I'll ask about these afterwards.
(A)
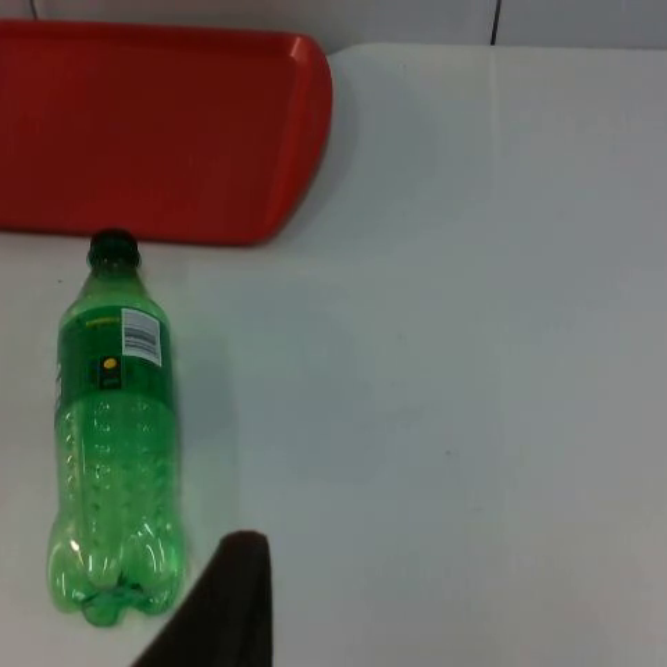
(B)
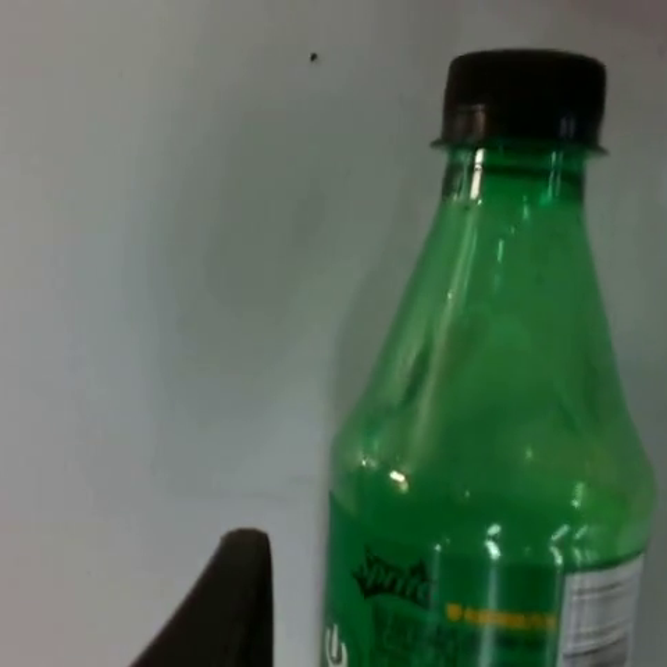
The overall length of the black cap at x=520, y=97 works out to 3.0 cm.
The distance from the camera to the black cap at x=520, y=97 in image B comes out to 15.5 cm.
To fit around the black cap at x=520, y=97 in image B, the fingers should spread 1.8 cm.
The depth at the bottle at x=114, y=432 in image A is 40.9 cm.
